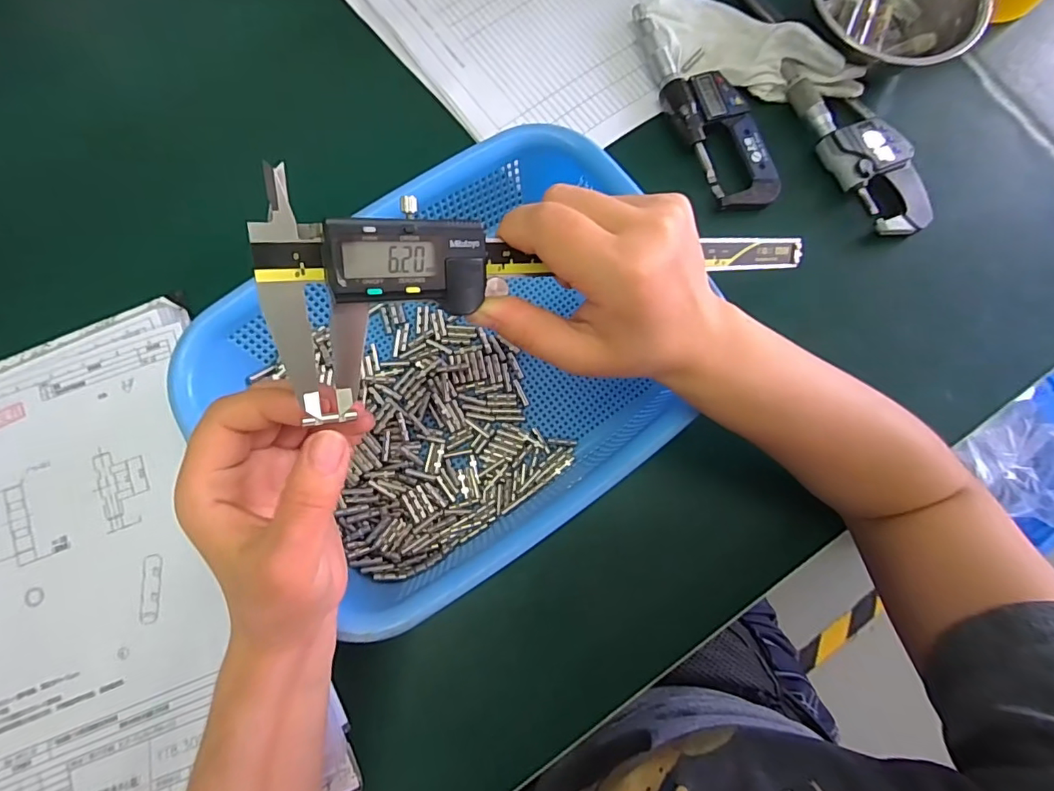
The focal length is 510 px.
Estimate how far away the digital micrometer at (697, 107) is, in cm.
39.7
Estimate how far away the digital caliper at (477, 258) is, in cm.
23.7
